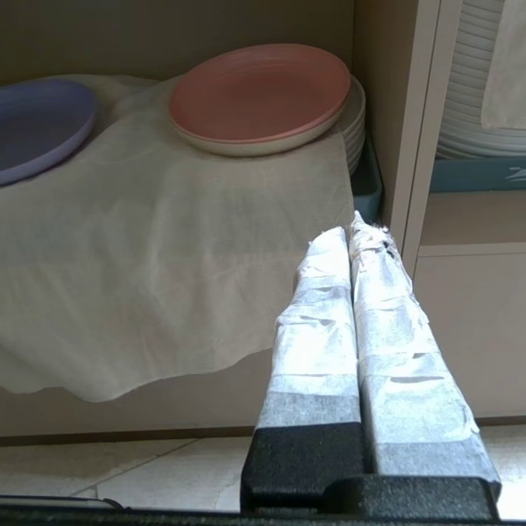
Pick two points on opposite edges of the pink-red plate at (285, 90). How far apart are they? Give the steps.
Actual span: about 19.0 cm
Edges: (169, 103), (350, 84)
Span in pixels = sqrt((350 - 169)^2 + (103 - 84)^2) = 182 px
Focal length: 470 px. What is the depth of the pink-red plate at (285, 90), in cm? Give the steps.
Distance = focal length * actual span / span in pixels = 470 * 19.0 / 182 = 49.1 cm
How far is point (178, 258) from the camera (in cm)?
45.6
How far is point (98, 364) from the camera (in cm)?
52.4
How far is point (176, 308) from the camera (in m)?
0.483
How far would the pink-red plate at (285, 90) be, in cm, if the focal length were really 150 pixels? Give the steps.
Distance = focal length * actual span / span in pixels = 150 * 19.0 / 182 = 15.7 cm
